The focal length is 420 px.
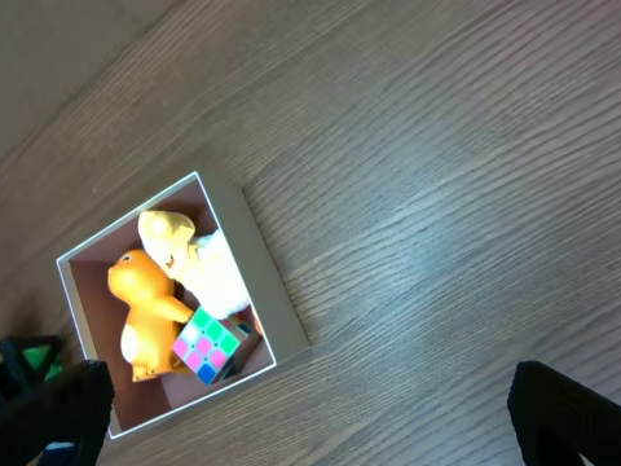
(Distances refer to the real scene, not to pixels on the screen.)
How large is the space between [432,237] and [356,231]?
0.075 metres

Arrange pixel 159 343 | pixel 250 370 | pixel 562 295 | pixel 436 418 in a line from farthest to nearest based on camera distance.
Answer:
pixel 250 370, pixel 159 343, pixel 436 418, pixel 562 295

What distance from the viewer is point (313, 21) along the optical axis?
1.523 feet

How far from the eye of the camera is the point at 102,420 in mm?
93

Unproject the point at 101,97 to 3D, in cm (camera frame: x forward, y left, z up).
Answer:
(55.4, 28.0, 18.1)

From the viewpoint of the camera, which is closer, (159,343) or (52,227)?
(159,343)

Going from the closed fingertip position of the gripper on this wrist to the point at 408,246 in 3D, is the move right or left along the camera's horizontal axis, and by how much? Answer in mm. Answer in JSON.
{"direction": "right", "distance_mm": 97}

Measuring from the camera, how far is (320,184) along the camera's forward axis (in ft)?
1.464

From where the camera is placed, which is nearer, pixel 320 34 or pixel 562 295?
pixel 562 295

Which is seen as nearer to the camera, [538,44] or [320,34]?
[538,44]

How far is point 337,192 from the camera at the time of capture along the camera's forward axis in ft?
1.442

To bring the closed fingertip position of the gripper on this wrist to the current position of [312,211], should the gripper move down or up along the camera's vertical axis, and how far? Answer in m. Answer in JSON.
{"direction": "up", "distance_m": 0.057}

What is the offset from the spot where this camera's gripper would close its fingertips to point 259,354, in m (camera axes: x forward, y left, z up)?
(0.354, 0.053, -0.095)

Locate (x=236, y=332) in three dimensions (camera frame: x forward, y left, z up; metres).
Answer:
(0.402, 0.072, -0.095)

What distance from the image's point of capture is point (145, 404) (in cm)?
44.6

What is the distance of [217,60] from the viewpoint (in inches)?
19.69

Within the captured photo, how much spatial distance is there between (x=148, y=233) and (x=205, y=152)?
0.136 metres

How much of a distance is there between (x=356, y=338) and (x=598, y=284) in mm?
218

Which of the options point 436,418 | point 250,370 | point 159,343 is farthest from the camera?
point 250,370

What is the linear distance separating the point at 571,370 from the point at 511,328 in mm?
57

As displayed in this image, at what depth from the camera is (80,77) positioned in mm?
559

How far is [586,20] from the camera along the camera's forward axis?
0.379 metres

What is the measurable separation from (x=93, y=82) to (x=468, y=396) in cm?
59.1

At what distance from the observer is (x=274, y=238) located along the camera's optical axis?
0.457 m

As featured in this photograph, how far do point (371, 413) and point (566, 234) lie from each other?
0.797 feet

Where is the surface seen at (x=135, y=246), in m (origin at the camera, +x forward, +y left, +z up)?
(0.485, 0.204, -0.016)

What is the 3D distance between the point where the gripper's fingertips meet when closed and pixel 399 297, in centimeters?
32.9
